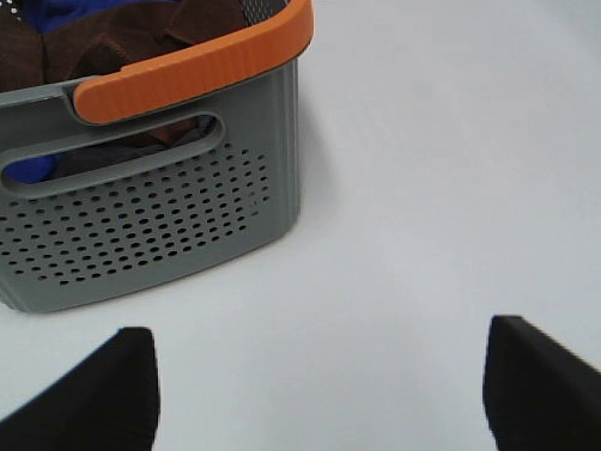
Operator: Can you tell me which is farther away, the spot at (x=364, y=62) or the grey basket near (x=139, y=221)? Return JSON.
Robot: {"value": "spot at (x=364, y=62)"}
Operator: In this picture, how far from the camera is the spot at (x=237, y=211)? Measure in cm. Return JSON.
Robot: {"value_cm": 40.7}
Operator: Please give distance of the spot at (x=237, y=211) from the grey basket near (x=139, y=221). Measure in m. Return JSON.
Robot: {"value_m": 0.067}
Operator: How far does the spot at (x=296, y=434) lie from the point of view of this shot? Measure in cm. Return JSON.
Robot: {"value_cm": 36.7}
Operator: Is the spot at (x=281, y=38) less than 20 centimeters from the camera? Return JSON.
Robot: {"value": false}
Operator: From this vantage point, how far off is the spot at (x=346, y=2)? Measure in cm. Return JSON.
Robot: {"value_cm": 69.1}
